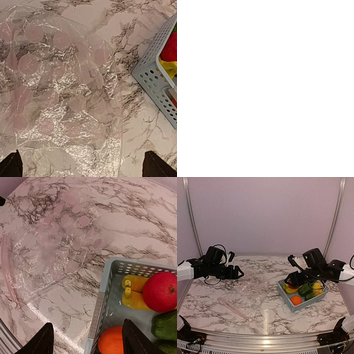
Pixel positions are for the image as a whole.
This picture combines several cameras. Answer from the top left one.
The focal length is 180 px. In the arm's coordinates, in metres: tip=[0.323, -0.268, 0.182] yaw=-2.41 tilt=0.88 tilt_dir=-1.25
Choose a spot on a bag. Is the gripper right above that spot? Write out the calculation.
Bag: pixel (61, 114)
Where the gripper would land: (31, 144)
Error right in the image ~ 0.046 m
Error up in the image ~ 0.048 m
Image right, in the arm's axes = (cos(yaw), sin(yaw)) = (cos(-2.41), sin(-2.41)) = (-0.744, -0.668)
Image up, in the arm's axes = (-sin(yaw), cos(yaw)) = (0.668, -0.744)
Move = error right * image right + error up * image up = 0.046 * (-0.744, -0.668) + 0.048 * (0.668, -0.744) = (-0.002, -0.066) m
Goal = tip + move = (0.323, -0.268) + (-0.002, -0.066) = (0.321, -0.334) m
Length of the move = sqrt((-0.002)**2 + (-0.066)**2) = 0.066 m
Lined up (within 0.02 m)? 0.066 >= 0.02, so no
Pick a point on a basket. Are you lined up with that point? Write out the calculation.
Basket: pixel (155, 81)
Where the gripper would land: (31, 144)
Error right in the image ~ 0.216 m
Error up in the image ~ 0.107 m
Image right, in the arm's axes = (cos(yaw), sin(yaw)) = (cos(-2.41), sin(-2.41)) = (-0.744, -0.668)
Image up, in the arm's axes = (-sin(yaw), cos(yaw)) = (0.668, -0.744)
Move = error right * image right + error up * image up = 0.216 * (-0.744, -0.668) + 0.107 * (0.668, -0.744) = (-0.089, -0.224) m
Goal = tip + move = (0.323, -0.268) + (-0.089, -0.224) = (0.234, -0.492) m
Length of the move = sqrt((-0.089)**2 + (-0.224)**2) = 0.241 m
Lined up (within 0.02 m)? 0.241 >= 0.02, so no
